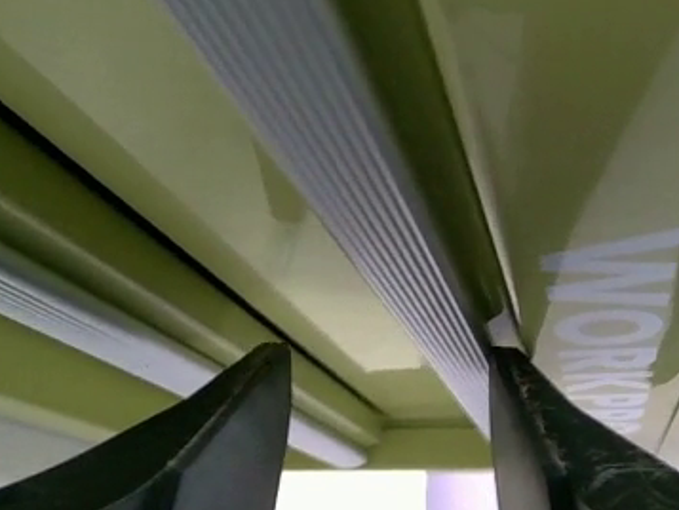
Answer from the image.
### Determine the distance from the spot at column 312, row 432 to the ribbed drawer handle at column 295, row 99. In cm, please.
17.0

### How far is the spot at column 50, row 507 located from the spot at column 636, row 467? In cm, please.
6.1

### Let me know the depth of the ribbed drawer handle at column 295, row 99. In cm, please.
7.2

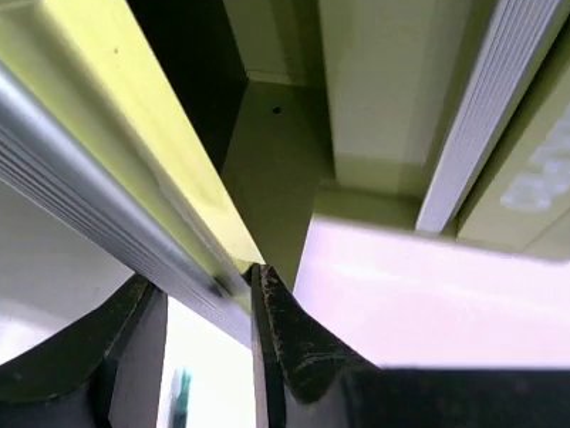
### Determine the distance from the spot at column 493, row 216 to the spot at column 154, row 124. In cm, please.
19.7

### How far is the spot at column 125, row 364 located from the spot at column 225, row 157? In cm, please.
21.4

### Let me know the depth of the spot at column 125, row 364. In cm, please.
8.8

